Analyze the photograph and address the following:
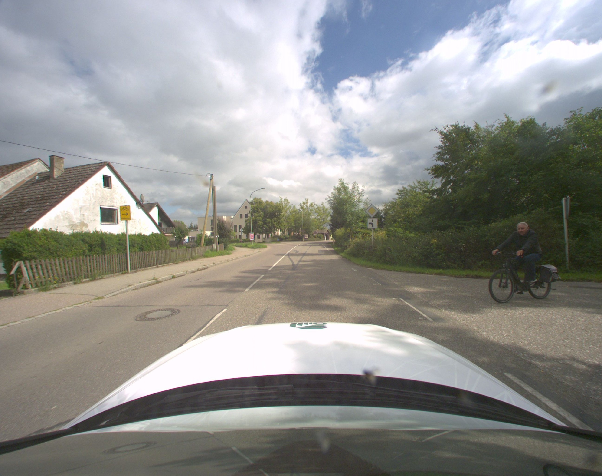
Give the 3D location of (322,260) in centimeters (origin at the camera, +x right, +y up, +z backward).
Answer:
(115, -158, -1497)

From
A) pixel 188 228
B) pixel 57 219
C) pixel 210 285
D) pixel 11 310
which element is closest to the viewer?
pixel 11 310

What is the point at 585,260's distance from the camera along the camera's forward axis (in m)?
7.77

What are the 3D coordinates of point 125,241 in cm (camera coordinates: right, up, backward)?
(-900, -22, -1124)

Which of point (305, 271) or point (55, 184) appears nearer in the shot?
point (305, 271)

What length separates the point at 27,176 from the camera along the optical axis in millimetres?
17103

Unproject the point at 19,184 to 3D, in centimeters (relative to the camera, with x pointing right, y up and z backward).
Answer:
(-2122, 380, -1674)

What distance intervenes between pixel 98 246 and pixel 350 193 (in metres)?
17.2

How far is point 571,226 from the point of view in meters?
9.57

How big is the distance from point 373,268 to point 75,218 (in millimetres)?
18099

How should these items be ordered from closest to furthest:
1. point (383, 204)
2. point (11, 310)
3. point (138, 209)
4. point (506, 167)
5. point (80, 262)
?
point (11, 310), point (80, 262), point (506, 167), point (138, 209), point (383, 204)

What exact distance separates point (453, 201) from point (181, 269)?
1387cm

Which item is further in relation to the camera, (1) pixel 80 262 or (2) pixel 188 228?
(2) pixel 188 228

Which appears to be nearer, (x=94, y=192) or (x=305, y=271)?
(x=305, y=271)

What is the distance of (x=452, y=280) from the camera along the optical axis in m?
7.65

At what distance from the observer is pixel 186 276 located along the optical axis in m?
9.31

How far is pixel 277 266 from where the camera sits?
475 inches

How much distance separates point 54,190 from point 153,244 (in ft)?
26.7

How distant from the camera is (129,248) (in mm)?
11443

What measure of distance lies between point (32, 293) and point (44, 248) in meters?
2.68

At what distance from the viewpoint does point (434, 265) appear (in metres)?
10.2

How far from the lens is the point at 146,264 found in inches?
434

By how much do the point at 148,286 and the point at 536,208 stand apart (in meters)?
16.3
